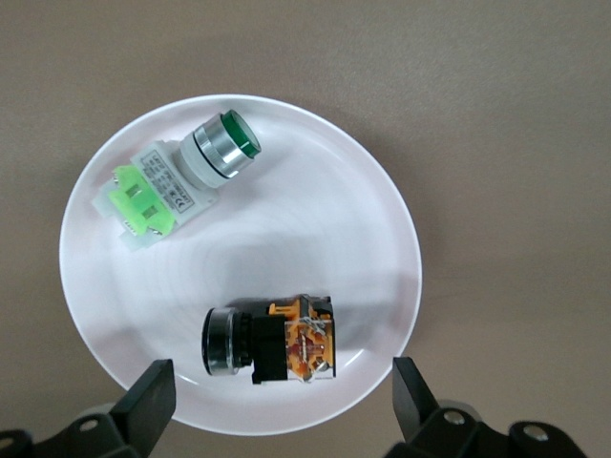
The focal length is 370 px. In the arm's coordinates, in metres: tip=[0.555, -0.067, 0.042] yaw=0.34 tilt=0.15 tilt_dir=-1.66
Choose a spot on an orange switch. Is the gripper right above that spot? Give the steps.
Orange switch: at (270, 339)
Where the gripper would land: (287, 340)
Gap right in the picture ~ -0.008 m
Gap up in the picture ~ 0.001 m
Picture right, in the arm's axes = (cos(yaw), sin(yaw)) = (cos(0.34), sin(0.34)) = (0.943, 0.333)
Picture up, in the arm's axes = (-sin(yaw), cos(yaw)) = (-0.333, 0.943)
Move = gap right * picture right + gap up * picture up = -0.008 * (0.943, 0.333) + 0.001 * (-0.333, 0.943) = (-0.008, -0.002) m
New position = tip + move = (0.555, -0.067) + (-0.008, -0.002) = (0.547, -0.069) m
Length of the move = sqrt((-0.008)**2 + (-0.002)**2) = 0.008 m
Lined up (within 0.02 m)? 0.008 < 0.02, so yes
